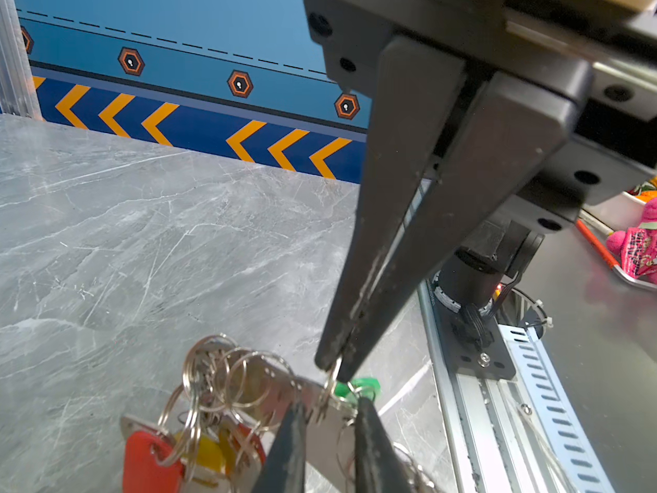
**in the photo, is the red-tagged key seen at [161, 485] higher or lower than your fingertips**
Lower.

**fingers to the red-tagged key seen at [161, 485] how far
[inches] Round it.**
3 in.

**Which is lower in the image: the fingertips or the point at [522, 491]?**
The point at [522, 491].

